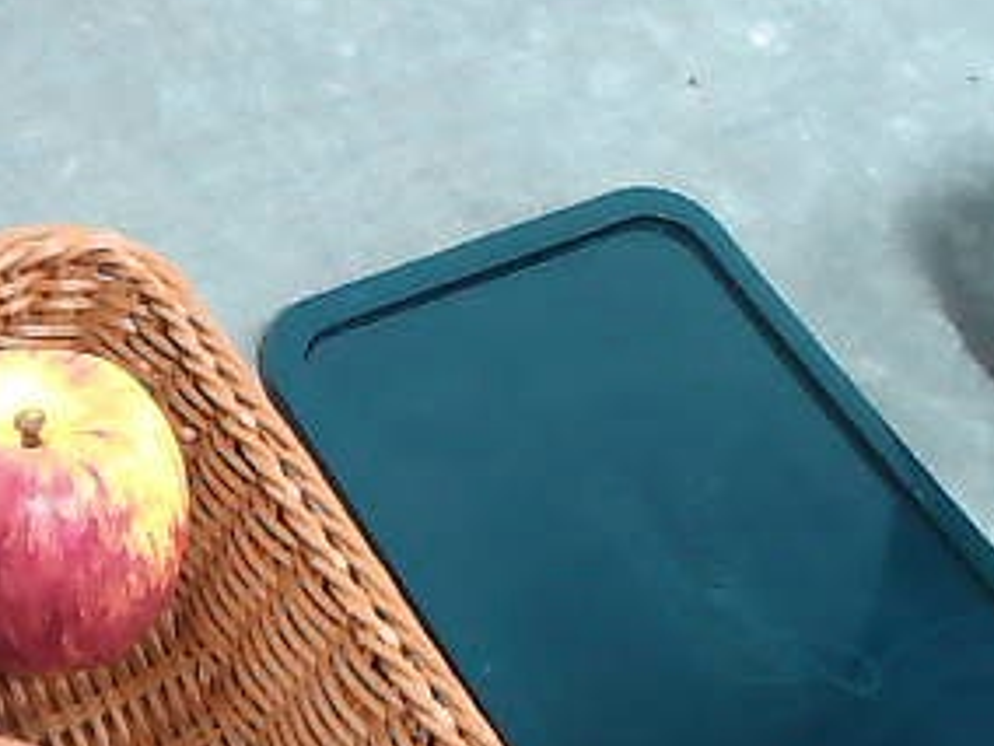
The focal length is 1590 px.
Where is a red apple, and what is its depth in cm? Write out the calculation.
Position in the image: (36, 488)
Edges: (35, 348), (35, 670)
Size in pixels = 670 - 348 = 322 px
True size ~ 7.5 cm
Depth = focal length * true size / size in pixels = 1590 * 7.5 / 322 = 37.0 cm
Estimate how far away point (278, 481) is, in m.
0.376
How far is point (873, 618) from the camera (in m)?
0.449
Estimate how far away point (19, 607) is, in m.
0.353
